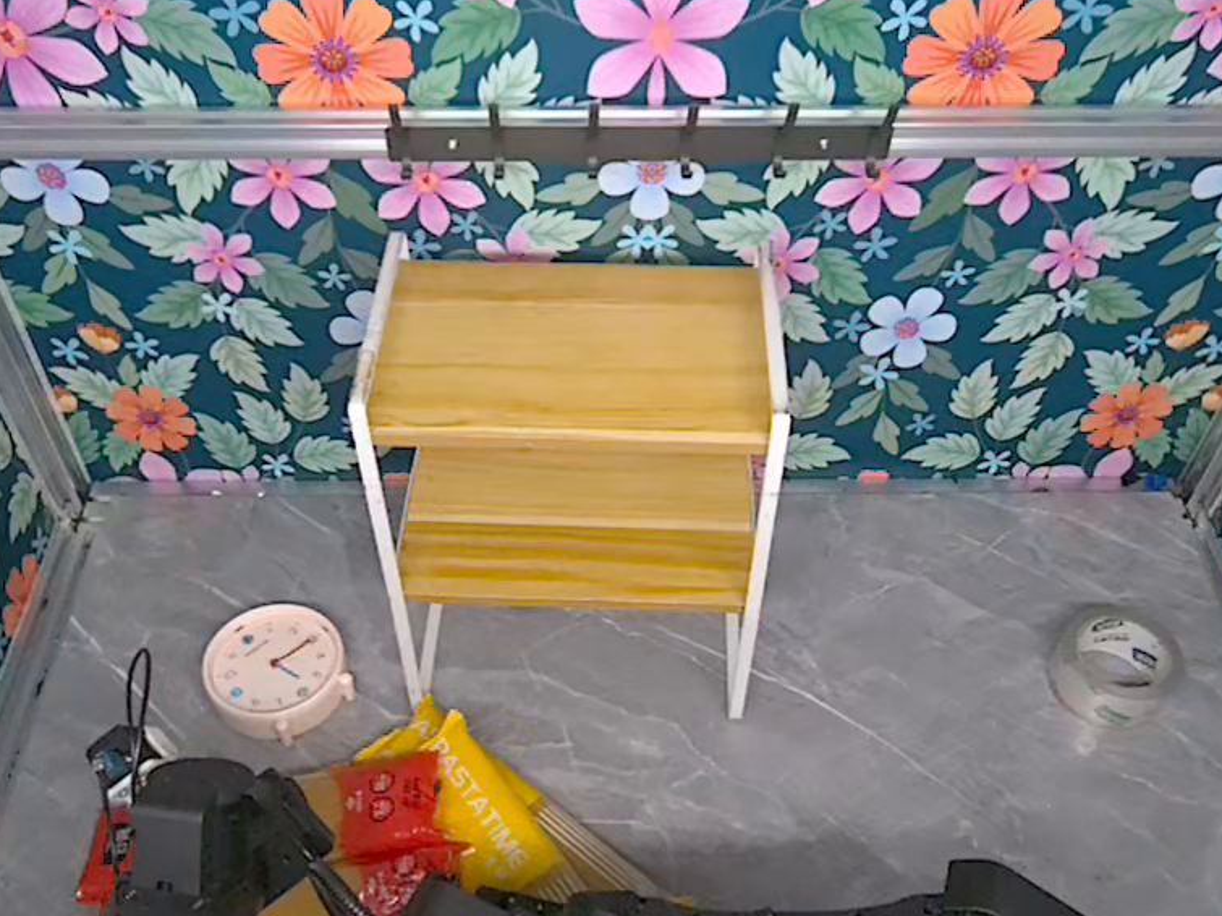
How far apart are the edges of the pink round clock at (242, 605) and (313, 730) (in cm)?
14.7
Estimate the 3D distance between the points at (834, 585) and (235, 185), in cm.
65.2
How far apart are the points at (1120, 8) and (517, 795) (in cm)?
75.8
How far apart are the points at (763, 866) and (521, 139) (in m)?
0.611
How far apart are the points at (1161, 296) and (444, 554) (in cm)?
70.1
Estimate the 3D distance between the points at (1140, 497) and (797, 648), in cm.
43.7
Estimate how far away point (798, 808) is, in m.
1.001
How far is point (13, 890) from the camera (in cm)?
96.3
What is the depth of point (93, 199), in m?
1.011
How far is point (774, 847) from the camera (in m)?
0.979
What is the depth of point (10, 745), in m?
1.073
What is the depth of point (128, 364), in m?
1.150
